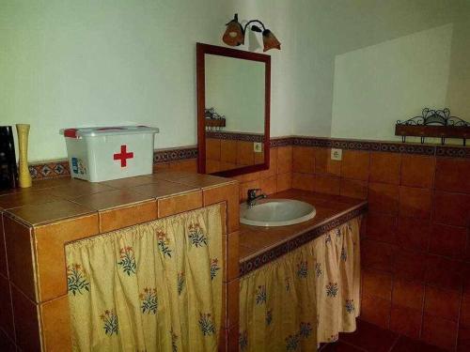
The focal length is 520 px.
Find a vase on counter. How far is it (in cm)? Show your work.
Position in the image: (23, 155)
Opposite edges: (22, 124), (24, 187)
Size in the image = √((24 − 22)² + (187 − 124)²) = 63 px
Real size ≈ 23.4 cm
Distance = focal length × real size ÷ size in the image = 520 × 23.4 ÷ 63 = 193.1 cm
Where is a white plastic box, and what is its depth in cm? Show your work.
Position in the image: (110, 152)
Opposite edges: (67, 153), (152, 149)
Size in the image = √((152 − 67)² + (153 − 149)²) = 85 px
Real size ≈ 34.0 cm
Distance = focal length × real size ÷ size in the image = 520 × 34.0 ÷ 85 = 208.0 cm
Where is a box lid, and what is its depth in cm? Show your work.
Position in the image: (106, 130)
Opposite edges: (60, 132), (158, 130)
Size in the image = √((158 − 60)² + (132 − 130)²) = 98 px
Real size ≈ 38.5 cm
Distance = focal length × real size ÷ size in the image = 520 × 38.5 ÷ 98 = 204.3 cm
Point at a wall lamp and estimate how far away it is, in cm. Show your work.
Position in the image: (240, 32)
Opposite edges: (226, 29), (280, 43)
Size in the image = √((280 − 226)² + (43 − 29)²) = 56 px
Real size ≈ 29.2 cm
Distance = focal length × real size ÷ size in the image = 520 × 29.2 ÷ 56 = 271.1 cm
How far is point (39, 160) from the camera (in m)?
2.088
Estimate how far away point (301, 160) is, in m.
3.443
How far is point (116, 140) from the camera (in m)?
2.091
